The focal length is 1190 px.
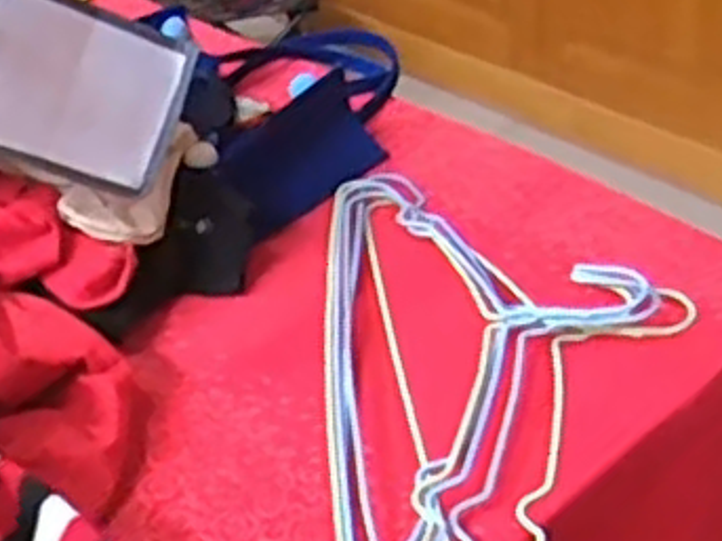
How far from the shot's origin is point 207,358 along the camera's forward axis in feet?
2.76

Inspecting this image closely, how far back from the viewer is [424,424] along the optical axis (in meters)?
0.76

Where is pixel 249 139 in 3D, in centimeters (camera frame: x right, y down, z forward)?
(-9.3, -10.9, 98.1)

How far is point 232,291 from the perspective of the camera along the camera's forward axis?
89.5cm

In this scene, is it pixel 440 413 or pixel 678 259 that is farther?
pixel 678 259

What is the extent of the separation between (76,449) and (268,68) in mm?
615

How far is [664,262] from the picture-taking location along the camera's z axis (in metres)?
0.90

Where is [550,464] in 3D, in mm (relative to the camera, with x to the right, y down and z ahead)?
(114, 116, 727)

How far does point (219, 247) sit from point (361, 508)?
29.0 cm

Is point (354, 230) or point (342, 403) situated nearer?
point (342, 403)

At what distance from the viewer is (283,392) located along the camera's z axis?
80.0cm

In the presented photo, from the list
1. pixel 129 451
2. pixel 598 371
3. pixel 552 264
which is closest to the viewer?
pixel 129 451

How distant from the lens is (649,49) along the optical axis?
1901 mm

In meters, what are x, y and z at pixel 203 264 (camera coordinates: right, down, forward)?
(-0.121, -0.005, 0.908)

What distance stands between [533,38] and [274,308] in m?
1.30

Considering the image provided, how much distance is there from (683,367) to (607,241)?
141mm

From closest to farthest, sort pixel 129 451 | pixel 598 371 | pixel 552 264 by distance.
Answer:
1. pixel 129 451
2. pixel 598 371
3. pixel 552 264

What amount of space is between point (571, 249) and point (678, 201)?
1.17 meters

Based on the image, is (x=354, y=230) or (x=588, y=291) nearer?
(x=588, y=291)

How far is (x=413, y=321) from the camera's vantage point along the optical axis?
33.61 inches

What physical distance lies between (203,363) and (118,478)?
0.14 meters

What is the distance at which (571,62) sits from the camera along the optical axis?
6.612 ft

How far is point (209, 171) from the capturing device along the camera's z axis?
929mm
